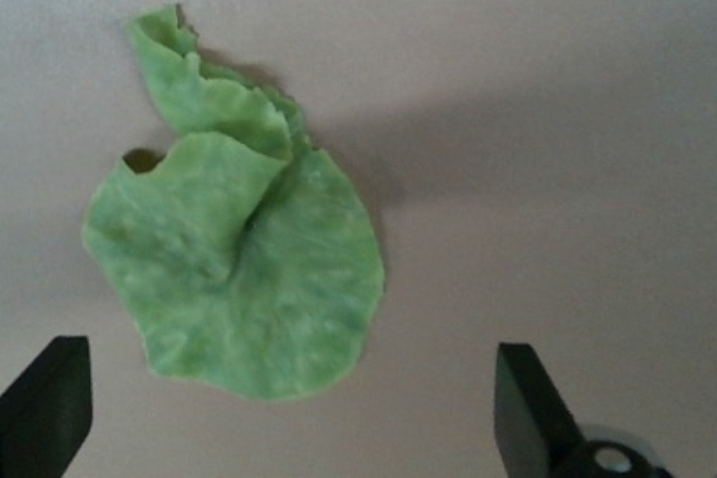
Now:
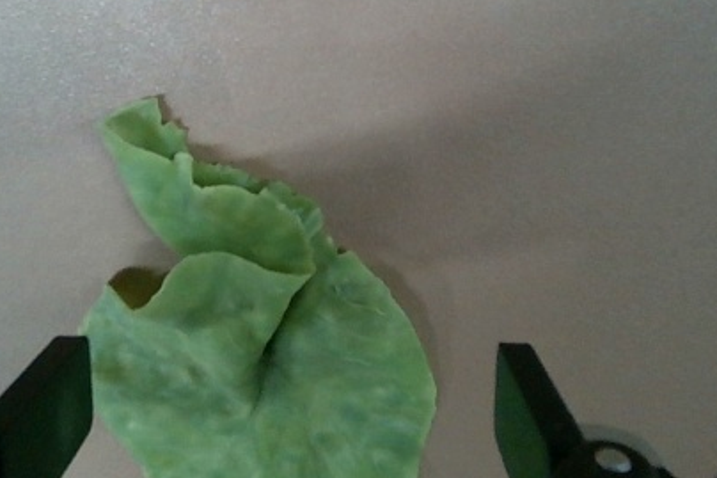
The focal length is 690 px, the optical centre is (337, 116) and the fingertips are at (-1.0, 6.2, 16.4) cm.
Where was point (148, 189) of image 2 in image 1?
[161, 80]
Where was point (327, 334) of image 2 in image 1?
[297, 216]
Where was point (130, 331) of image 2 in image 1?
[135, 201]
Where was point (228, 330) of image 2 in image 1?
[217, 200]
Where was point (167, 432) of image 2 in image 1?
[158, 288]
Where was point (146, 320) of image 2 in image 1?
[149, 187]
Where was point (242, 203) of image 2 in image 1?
[237, 96]
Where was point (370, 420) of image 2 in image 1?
[327, 296]
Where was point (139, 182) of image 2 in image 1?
[154, 74]
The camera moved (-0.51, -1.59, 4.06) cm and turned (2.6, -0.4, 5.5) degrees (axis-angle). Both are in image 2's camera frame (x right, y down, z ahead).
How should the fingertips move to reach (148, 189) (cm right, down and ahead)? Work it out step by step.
In image 1: (161, 80)
Lens distortion: small
Without the rotation = (161, 80) rotated by (-2.6, 0.4, -5.5) degrees = (165, 128)
Disparity in y = 128 − 189 = -61 px
Pixels from centre = 128 − 116 = 12 px
Depth = (focal length × move down − pixels from centre × move ahead) / disparity = (690 × (-1.59) − 12 × 4.06) / (-61) = (-1097.1 − 48.72) / (-61) = -1145.82 / (-61) = 18.8 cm
Right of the camera = (x − centre x) × depth / focal length = (148 − 337) × 18.8 / 690 = -5.1 cm
Down from the camera = (y − centre y) × depth / focal length = (189 − 116) × 18.8 / 690 = 2.0 cm
Offset = (right, down, depth) − fingertips = (-5.1, 2.0, 18.8) − (-1.0, 6.2, 16.4) = (-4.1, -4.2, 2.4) cm
Between the fingers? no
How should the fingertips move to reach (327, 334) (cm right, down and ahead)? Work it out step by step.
In image 1: (297, 216)
Lens distortion: small
Without the rotation = (297, 216) rotated by (-2.6, 0.4, -5.5) degrees = (313, 251)
Disparity in y = 251 − 334 = -83 px
Pixels from centre = 251 − 116 = 135 px
Depth = (focal length × move down − pixels from centre × move ahead) / disparity = (690 × (-1.59) − 135 × 4.06) / (-83) = (-1097.1 − 548.1) / (-83) = -1645.2 / (-83) = 19.8 cm
Right of the camera = (x − centre x) × depth / focal length = (327 − 337) × 19.8 / 690 = -0.3 cm
Down from the camera = (y − centre y) × depth / focal length = (334 − 116) × 19.8 / 690 = 6.3 cm
Offset = (right, down, depth) − fingertips = (-0.3, 6.3, 19.8) − (-1.0, 6.2, 16.4) = (0.7, 0.1, 3.4) cm
Between the fingers? no
